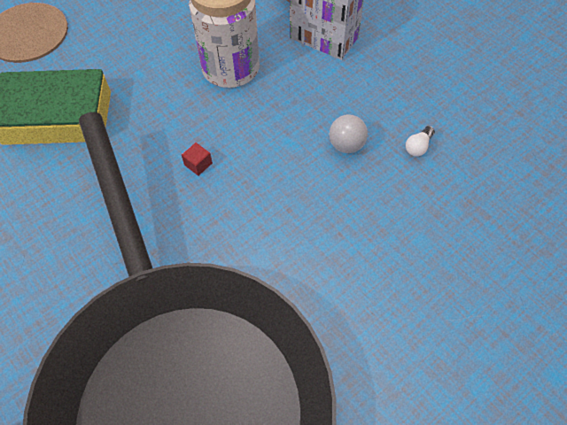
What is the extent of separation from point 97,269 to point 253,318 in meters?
0.161

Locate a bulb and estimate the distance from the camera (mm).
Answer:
[419,142], 588 mm

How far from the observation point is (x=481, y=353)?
19.77 inches

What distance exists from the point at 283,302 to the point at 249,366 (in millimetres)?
65

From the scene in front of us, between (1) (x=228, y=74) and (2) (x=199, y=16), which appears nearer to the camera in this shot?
(2) (x=199, y=16)

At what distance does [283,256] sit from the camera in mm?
551

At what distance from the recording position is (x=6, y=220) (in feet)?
1.882

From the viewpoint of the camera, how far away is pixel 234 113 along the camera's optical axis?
2.090 feet

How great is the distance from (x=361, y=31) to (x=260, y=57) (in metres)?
0.129

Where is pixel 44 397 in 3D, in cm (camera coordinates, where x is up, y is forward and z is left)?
(-14.7, 45.4, 19.0)

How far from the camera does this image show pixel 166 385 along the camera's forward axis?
488mm

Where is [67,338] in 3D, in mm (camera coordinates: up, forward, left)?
(-104, 474, 178)

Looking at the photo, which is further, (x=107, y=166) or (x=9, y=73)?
(x=9, y=73)

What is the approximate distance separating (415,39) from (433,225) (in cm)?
25.4

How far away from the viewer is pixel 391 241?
0.557 meters

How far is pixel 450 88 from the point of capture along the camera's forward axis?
652 millimetres

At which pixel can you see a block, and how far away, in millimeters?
(197, 158), 582 millimeters

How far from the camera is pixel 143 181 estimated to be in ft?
1.952
